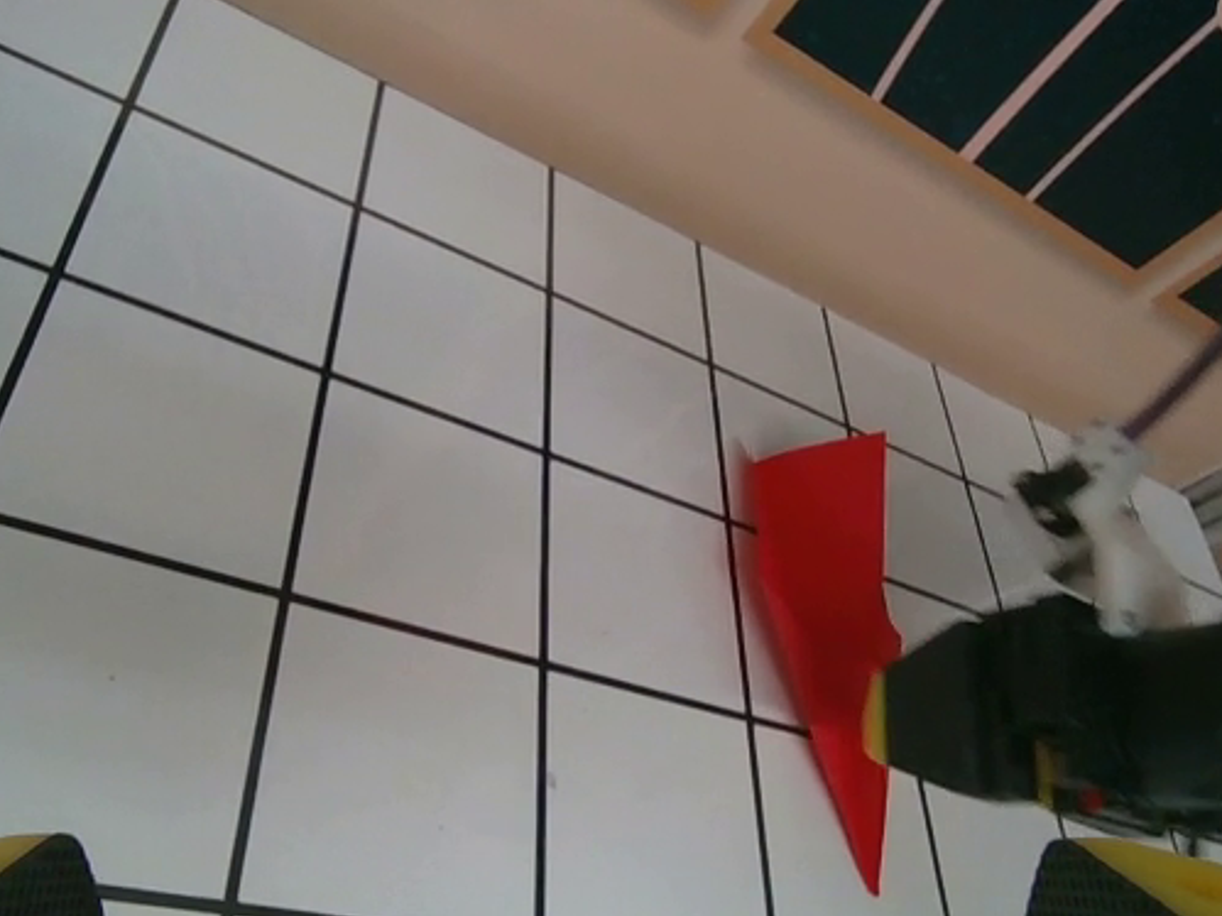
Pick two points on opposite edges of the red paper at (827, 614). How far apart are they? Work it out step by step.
True span ≈ 17.6 cm
Edge pixels: (815, 447), (844, 828)
Span in the image = √((844 - 815)² + (828 - 447)²) = 382 px
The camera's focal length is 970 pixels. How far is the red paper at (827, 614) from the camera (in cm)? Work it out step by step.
Distance from the camera = focal length · true span / span in the image = 970 · 17.6 / 382 = 44.7 cm
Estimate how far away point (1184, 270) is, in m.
0.617
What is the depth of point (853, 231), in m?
0.591
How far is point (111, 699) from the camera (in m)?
0.279
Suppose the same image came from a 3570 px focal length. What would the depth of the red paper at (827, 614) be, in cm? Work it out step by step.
Distance from the camera = focal length · true span / span in the image = 3570 · 17.6 / 382 = 164.5 cm
